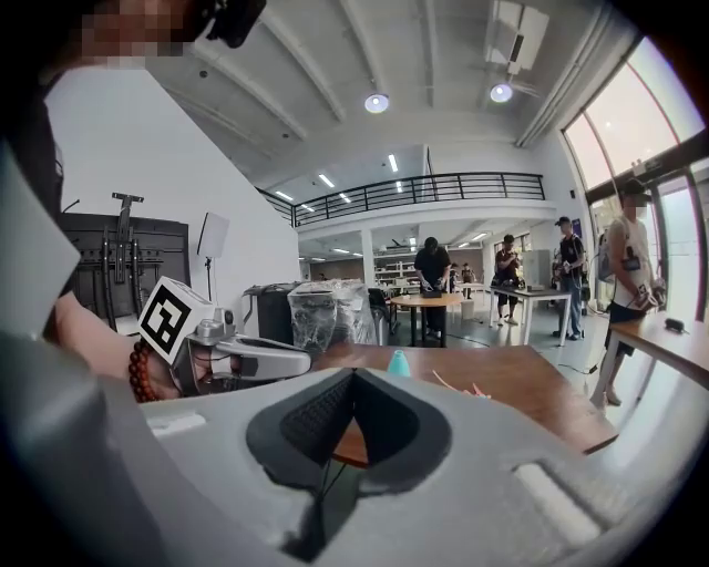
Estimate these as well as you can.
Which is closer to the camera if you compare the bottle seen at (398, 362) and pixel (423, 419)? pixel (423, 419)
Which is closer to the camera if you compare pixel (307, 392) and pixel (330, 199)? pixel (307, 392)
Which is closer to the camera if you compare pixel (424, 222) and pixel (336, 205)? pixel (424, 222)
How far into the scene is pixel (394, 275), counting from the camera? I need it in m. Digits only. 4.44
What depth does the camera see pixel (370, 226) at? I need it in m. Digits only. 4.15
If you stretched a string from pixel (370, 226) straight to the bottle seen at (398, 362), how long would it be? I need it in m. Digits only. 4.09
